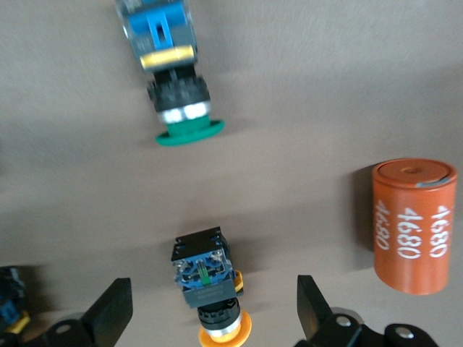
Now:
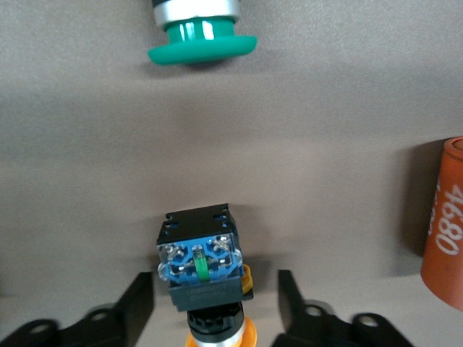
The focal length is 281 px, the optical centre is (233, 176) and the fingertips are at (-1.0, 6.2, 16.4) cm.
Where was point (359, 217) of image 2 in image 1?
[320, 226]
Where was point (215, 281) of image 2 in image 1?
[215, 284]
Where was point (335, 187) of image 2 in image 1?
[298, 206]
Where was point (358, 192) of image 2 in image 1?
[316, 209]
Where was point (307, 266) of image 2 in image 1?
[286, 266]
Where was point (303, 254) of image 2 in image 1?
[282, 257]
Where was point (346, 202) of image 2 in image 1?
[308, 217]
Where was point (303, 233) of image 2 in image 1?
[279, 242]
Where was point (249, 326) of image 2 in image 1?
[245, 315]
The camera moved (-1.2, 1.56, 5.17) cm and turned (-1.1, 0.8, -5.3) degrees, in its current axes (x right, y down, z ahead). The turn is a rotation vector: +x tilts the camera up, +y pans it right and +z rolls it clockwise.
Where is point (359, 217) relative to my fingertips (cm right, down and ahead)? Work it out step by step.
Same point in image 1: (320, 226)
Lens distortion: small
With the camera's turn undone = (320, 226) rotated by (1.1, -0.8, 5.3) degrees = (311, 228)
Parallax in x = 311 − 359 = -48 px
Pixels from centre = 311 − 233 = 78 px
Depth = (focal length × move right − pixels from centre × move ahead) ÷ parallax = (281 × (-1.2) − 78 × 5.17) ÷ (-48) = (-337.2 − 403.26) ÷ (-48) = -740.46 ÷ (-48) = 15.4 cm
Right of the camera = (x − centre x) × depth ÷ focal length = (359 − 233) × 15.4 ÷ 281 = 6.9 cm
Down from the camera = (y − centre y) × depth ÷ focal length = (217 − 176) × 15.4 ÷ 281 = 2.2 cm
From the fingertips = (right, down, depth) − fingertips = (6.9, 2.2, 15.4) − (-1.0, 6.2, 16.4) = (7.9, -4.0, -1.0) cm
If I closed now, would that point be between the fingertips? no
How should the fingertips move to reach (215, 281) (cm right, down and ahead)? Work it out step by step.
Same point in image 1: (215, 284)
Lens distortion: small, but the shift is too small to rely on once the turn is undone
Estimated depth ≈ 12.5 cm
Right of the camera = (x − centre x) × depth ÷ focal length = (215 − 233) × 12.5 ÷ 281 = -0.8 cm
Down from the camera = (y − centre y) × depth ÷ focal length = (281 − 176) × 12.5 ÷ 281 = 4.7 cm
From the fingertips = (right, down, depth) − fingertips = (-0.8, 4.7, 12.5) − (-1.0, 6.2, 16.4) = (0.2, -1.5, -3.9) cm
If I closed now, would that point be between the fingertips? no
